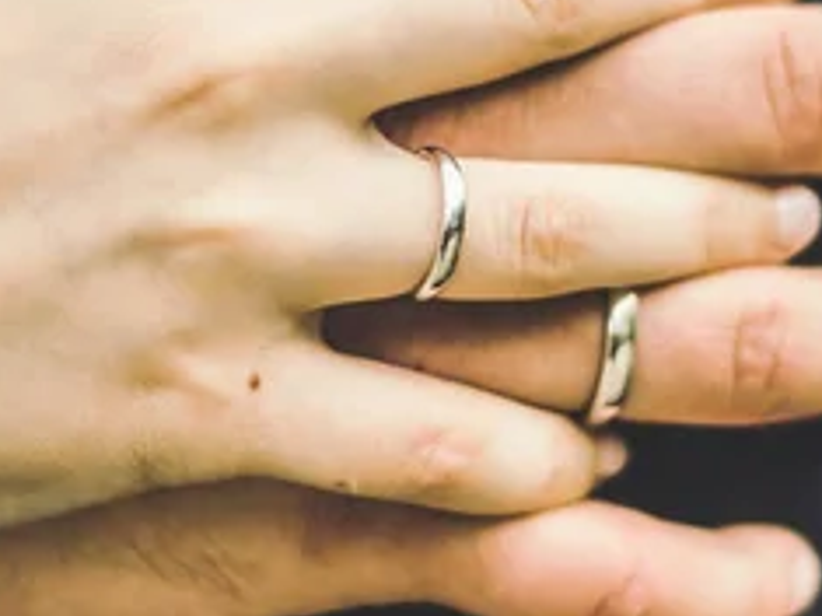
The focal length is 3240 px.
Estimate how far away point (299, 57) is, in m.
0.446
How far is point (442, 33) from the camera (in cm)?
44.4
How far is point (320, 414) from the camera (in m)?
0.451
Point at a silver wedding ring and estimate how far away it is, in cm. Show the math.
Location: (445, 222)
Opposite edges: (431, 299), (449, 155)
Size in pixels = sqrt((449 - 431)^2 + (299 - 155)^2) = 145 px
True size: about 2.0 cm
Depth = focal length * true size / size in pixels = 3240 * 2.0 / 145 = 44.7 cm
